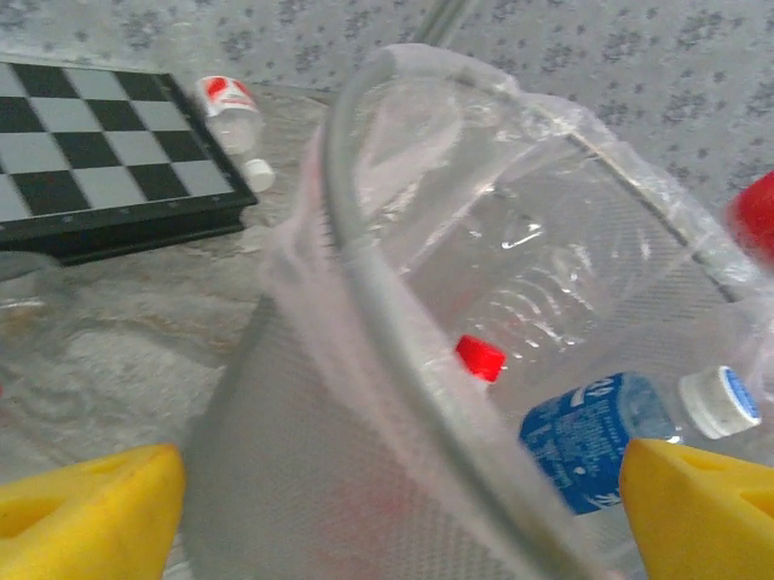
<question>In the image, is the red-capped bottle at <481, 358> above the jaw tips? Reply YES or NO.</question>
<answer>YES.</answer>
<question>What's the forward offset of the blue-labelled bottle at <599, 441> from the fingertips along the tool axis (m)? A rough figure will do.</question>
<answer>0.12</answer>
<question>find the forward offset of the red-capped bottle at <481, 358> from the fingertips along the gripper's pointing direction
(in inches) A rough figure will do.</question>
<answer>6</answer>
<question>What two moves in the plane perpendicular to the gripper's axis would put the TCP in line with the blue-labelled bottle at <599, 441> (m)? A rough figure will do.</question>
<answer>0.10 right, 0.10 down</answer>
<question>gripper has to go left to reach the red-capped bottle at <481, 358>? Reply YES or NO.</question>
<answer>NO.</answer>
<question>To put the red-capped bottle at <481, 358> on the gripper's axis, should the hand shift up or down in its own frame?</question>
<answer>down</answer>
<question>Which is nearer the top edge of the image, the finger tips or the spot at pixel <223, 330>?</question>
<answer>The spot at pixel <223, 330>.</answer>
